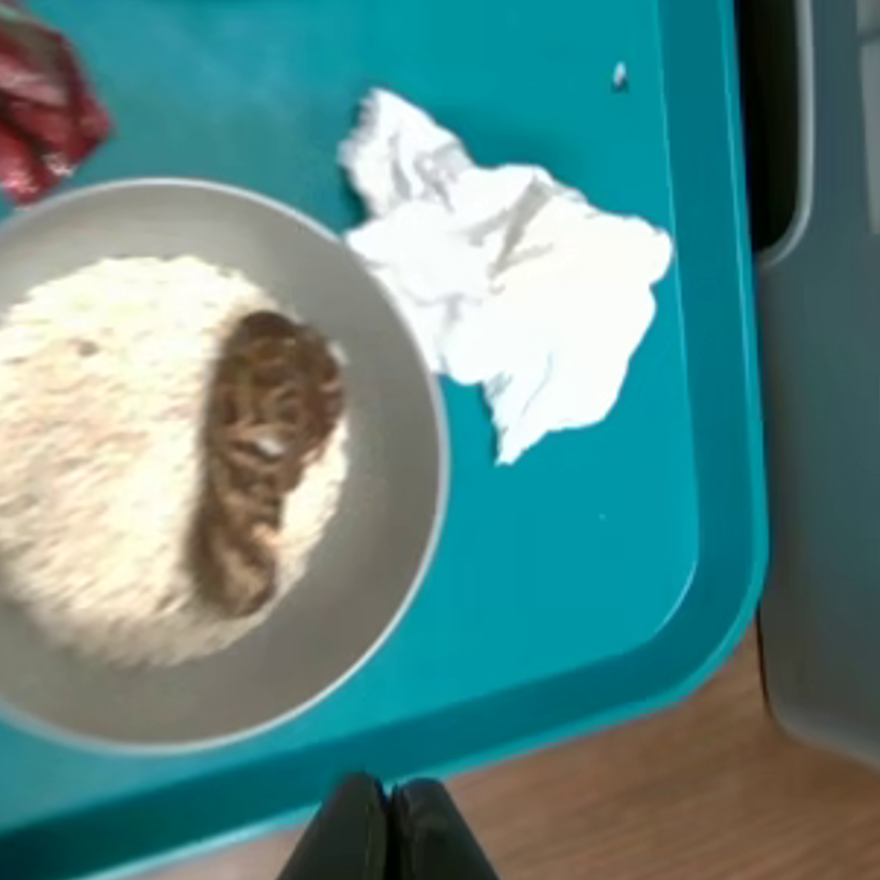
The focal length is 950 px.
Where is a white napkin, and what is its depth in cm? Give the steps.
Location: (521, 273)
Opposite edges: (430, 367), (533, 167)
Apparent size = sqrt((533 - 430)**2 + (367 - 167)**2) = 225 px
Actual size ~ 5.5 cm
Depth = focal length * actual size / apparent size = 950 * 5.5 / 225 = 23.2 cm
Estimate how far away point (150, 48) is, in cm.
23.0
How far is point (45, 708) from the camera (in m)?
0.202
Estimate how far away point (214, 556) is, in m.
0.219
